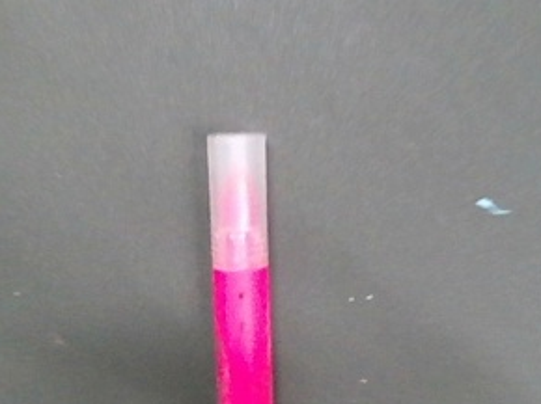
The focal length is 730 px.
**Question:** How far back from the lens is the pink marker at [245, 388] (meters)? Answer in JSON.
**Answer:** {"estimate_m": 0.186}

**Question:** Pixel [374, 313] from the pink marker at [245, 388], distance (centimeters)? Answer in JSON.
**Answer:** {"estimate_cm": 4.1}

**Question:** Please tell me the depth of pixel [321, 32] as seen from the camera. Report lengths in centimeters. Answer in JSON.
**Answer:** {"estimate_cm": 19.4}

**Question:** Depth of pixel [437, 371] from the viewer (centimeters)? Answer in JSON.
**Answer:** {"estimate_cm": 19.8}

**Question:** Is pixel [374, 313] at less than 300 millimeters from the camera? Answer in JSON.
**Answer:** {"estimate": true}

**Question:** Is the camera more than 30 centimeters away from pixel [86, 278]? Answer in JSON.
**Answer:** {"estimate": false}

